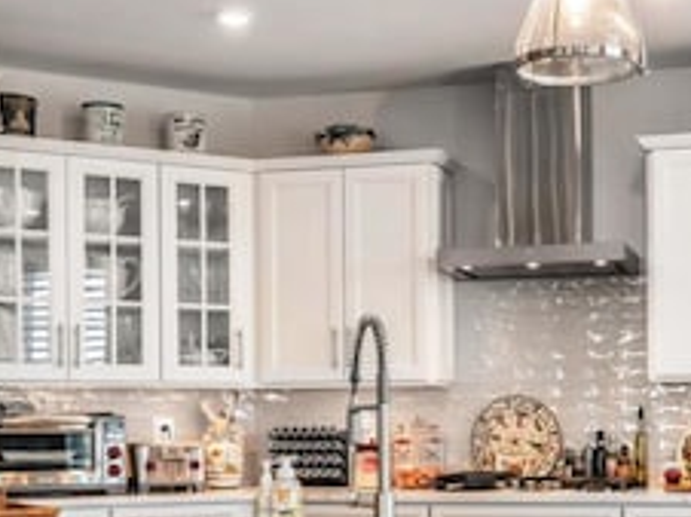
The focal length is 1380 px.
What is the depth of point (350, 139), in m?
5.90
